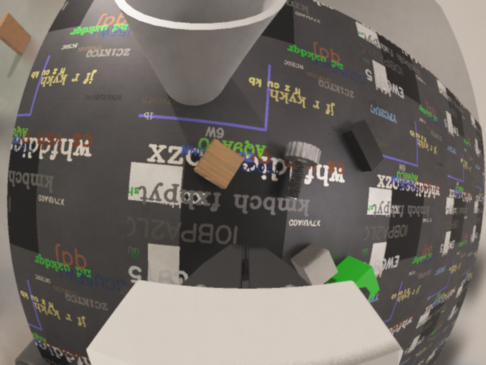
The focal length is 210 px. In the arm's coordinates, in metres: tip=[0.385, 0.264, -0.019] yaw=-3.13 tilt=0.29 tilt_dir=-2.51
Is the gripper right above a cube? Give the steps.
Cube: at (314, 265)
Where the gripper would land: (235, 239)
Gap right in the picture ≈ 0.060 m
Gap up in the picture ≈ -0.021 m
Picture right, in the arm's axes = (cos(yaw), sin(yaw)) = (cos(-3.13), sin(-3.13)) = (-1.000, -0.012)
Picture up, in the arm's axes = (-sin(yaw), cos(yaw)) = (0.012, -1.000)
Move = gap right * picture right + gap up * picture up = 0.060 * (-1.000, -0.012) + (-0.021) * (0.012, -1.000) = (-0.060, 0.020) m
Target = tip + move = (0.385, 0.264) + (-0.060, 0.020) = (0.325, 0.284) m
Distance to move = sqrt((-0.060)^2 + 0.020^2) = 0.063 m
Lined up (within 0.02 m)? 0.063 >= 0.02, so no
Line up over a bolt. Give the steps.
Bolt: at (301, 159)
Where the gripper would land: (235, 239)
Gap right in the picture ≈ 0.048 m
Gap up in the picture ≈ 0.063 m
Picture right, in the arm's axes = (cos(yaw), sin(yaw)) = (cos(-3.13), sin(-3.13)) = (-1.000, -0.012)
Picture up, in the arm's axes = (-sin(yaw), cos(yaw)) = (0.012, -1.000)
Move = gap right * picture right + gap up * picture up = 0.048 * (-1.000, -0.012) + 0.063 * (0.012, -1.000) = (-0.047, -0.064) m
Target = tip + move = (0.385, 0.264) + (-0.047, -0.064) = (0.338, 0.200) m
Distance to move = sqrt((-0.047)^2 + (-0.064)^2) = 0.079 m
Lined up to begin with (within 0.02 m)? 0.079 >= 0.02, so no
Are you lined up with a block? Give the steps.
Block: at (219, 164)
Where the gripper would land: (235, 239)
Gap right in the picture ≈ -0.016 m
Gap up in the picture ≈ 0.058 m
Picture right, in the arm's axes = (cos(yaw), sin(yaw)) = (cos(-3.13), sin(-3.13)) = (-1.000, -0.012)
Picture up, in the arm's axes = (-sin(yaw), cos(yaw)) = (0.012, -1.000)
Move = gap right * picture right + gap up * picture up = -0.016 * (-1.000, -0.012) + 0.058 * (0.012, -1.000) = (0.017, -0.058) m
Target = tip + move = (0.385, 0.264) + (0.017, -0.058) = (0.402, 0.206) m
Distance to move = sqrt(0.017^2 + (-0.058)^2) = 0.060 m
Lined up (within 0.02 m)? 0.060 >= 0.02, so no
